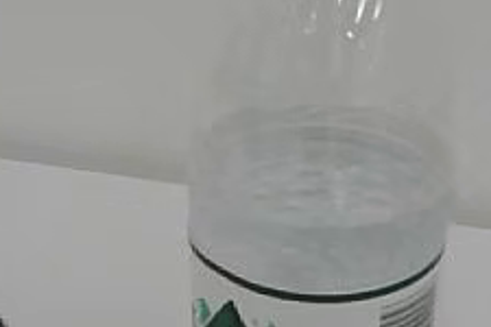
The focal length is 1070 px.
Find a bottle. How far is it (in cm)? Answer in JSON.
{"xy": [317, 158], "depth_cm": 23.5}
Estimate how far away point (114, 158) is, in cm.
55.5
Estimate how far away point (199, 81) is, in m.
0.52
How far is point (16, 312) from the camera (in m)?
0.44
